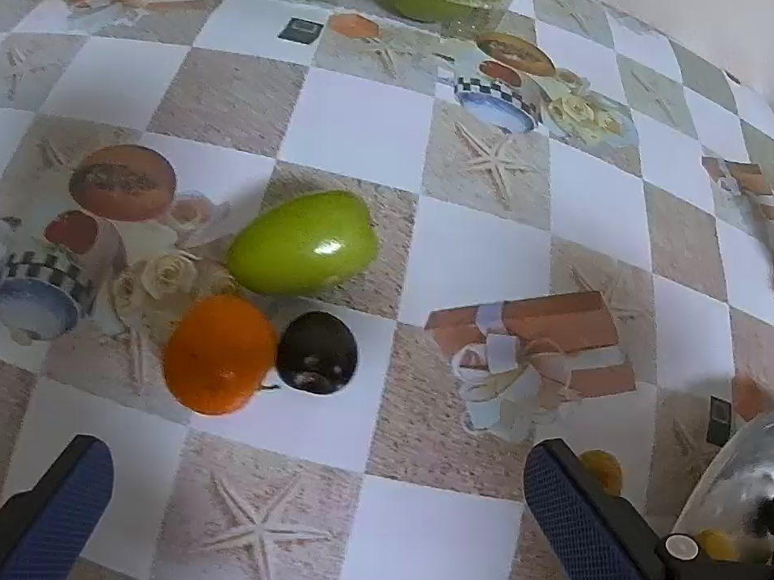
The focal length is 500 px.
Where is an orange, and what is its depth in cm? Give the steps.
Position in the image: (217, 358)
Opposite edges: (187, 407), (251, 302)
Apparent size = sqrt((251 - 187)**2 + (407 - 302)**2) = 123 px
Physical size ~ 4.0 cm
Depth = focal length * physical size / apparent size = 500 * 4.0 / 123 = 16.3 cm
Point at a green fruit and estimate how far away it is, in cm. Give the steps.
Position in the image: (307, 245)
Opposite edges: (231, 272), (371, 220)
Apparent size = sqrt((371 - 231)**2 + (272 - 220)**2) = 149 px
Physical size ~ 5.3 cm
Depth = focal length * physical size / apparent size = 500 * 5.3 / 149 = 17.8 cm
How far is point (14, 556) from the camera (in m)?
0.06
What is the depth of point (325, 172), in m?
0.22
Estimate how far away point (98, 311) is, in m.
0.19
